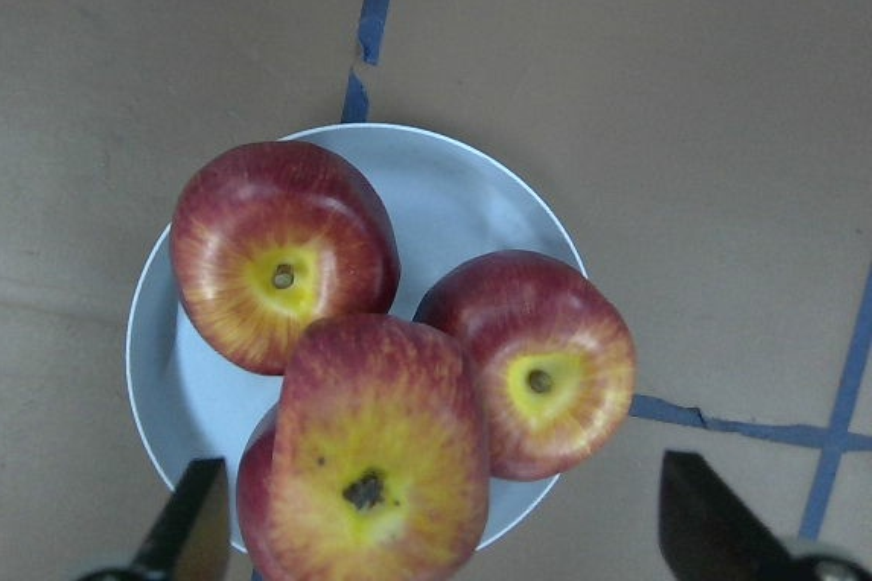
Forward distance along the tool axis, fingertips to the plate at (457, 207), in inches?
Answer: 5.0in
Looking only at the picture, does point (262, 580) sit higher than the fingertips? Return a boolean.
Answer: False
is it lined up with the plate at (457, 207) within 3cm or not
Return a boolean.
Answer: False
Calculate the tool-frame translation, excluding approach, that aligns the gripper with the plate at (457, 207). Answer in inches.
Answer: 0.6in right / 1.9in up
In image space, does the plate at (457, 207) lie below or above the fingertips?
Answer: Above
